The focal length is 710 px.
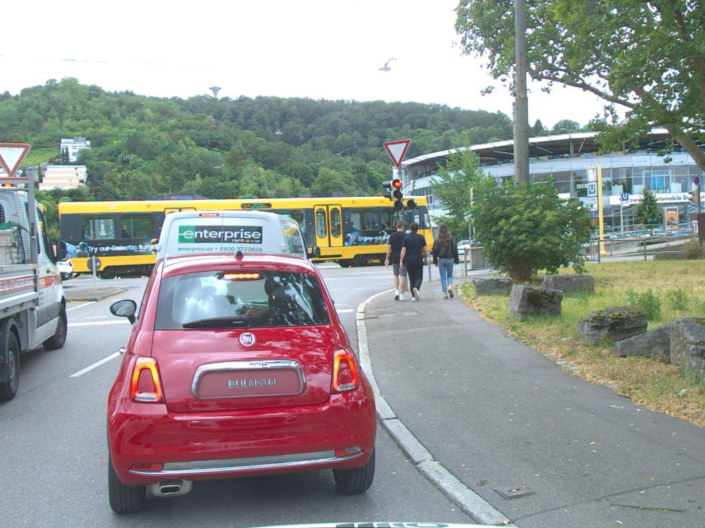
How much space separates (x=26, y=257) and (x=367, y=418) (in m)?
6.37

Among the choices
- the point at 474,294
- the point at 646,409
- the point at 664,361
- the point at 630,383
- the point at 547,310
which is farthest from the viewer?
the point at 474,294

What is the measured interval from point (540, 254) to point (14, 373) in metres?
13.9

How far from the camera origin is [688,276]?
18304 millimetres

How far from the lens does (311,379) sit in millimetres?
4072

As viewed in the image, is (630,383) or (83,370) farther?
(83,370)

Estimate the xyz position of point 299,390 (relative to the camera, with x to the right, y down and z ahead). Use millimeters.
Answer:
(-306, 698, 4126)

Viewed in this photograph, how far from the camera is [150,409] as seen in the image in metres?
3.89

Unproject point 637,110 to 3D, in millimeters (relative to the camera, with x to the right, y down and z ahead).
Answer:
(7135, -3677, 17752)

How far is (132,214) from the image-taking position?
106 ft

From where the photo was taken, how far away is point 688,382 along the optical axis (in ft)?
21.2

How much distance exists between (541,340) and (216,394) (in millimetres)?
6476

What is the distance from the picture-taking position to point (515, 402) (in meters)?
6.54

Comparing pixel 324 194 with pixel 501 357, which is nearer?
pixel 501 357

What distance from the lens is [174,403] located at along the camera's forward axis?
3902 millimetres

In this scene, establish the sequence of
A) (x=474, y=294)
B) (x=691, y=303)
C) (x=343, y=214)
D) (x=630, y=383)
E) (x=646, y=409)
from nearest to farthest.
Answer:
(x=646, y=409) < (x=630, y=383) < (x=691, y=303) < (x=474, y=294) < (x=343, y=214)

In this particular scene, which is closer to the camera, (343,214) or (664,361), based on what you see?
(664,361)

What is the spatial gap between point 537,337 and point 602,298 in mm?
4623

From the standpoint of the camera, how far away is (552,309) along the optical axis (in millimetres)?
11113

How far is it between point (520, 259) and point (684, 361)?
1211 centimetres

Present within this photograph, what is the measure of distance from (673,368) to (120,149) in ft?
111

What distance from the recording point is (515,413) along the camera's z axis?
240 inches

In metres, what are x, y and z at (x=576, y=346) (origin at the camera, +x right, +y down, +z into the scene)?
(2.82, 0.99, 8.96)
